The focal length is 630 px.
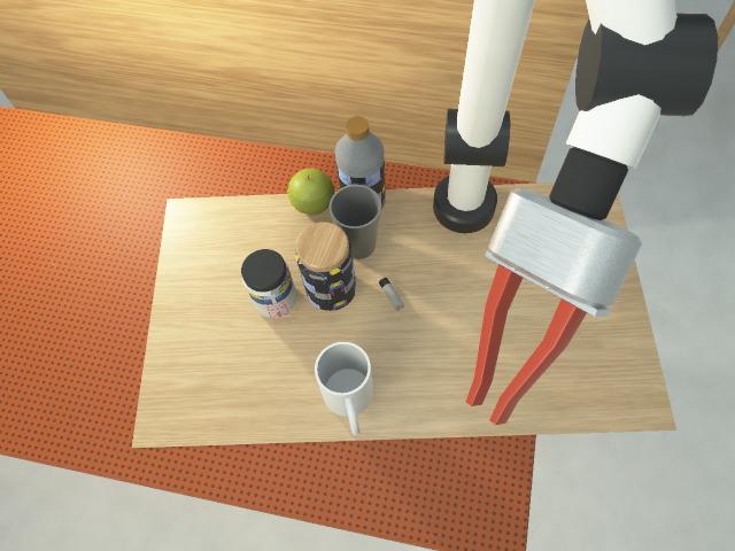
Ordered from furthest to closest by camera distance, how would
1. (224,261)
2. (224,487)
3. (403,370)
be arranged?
(224,261), (403,370), (224,487)

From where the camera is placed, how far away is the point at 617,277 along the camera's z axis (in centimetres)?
46.6

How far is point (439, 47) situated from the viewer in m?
1.124

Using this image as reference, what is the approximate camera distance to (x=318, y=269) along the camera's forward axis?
30.96 inches

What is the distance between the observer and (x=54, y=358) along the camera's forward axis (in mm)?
885

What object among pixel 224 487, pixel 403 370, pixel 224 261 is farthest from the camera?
pixel 224 261

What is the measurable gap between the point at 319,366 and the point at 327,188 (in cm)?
28.5

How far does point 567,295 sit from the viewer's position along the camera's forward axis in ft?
1.554

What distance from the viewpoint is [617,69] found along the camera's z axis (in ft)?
1.435

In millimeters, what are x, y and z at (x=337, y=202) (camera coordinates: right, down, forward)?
(-42, -101, 874)

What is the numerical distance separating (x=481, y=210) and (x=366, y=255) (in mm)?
180

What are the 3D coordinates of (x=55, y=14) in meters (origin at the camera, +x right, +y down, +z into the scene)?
(-0.615, -0.515, 1.248)

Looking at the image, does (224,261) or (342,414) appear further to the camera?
(224,261)

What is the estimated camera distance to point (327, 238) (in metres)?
0.800

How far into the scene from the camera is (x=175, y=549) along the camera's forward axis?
1343 mm

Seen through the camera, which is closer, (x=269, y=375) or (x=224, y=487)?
(x=224, y=487)

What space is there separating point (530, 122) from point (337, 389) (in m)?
0.704

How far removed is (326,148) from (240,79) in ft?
0.822

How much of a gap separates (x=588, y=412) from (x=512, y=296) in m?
0.356

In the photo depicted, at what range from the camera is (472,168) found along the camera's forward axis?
83.2 cm

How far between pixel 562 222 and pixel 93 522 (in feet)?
4.264

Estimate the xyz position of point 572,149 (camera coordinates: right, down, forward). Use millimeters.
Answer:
(156, -96, 483)
